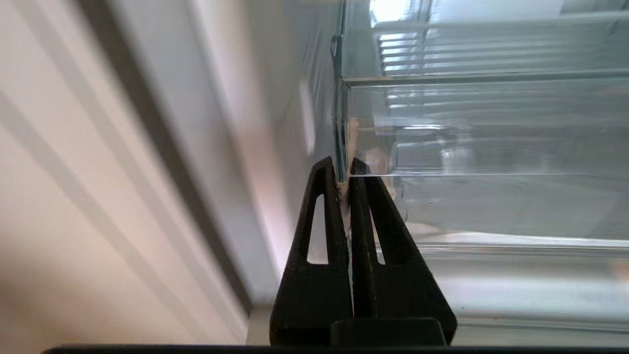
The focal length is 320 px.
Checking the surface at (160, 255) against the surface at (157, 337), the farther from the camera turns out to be the surface at (157, 337).
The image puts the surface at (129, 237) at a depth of 24 cm.
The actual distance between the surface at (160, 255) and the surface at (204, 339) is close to 18 cm.
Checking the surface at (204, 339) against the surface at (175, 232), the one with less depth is the surface at (175, 232).
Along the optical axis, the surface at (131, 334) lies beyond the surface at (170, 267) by 12 cm.
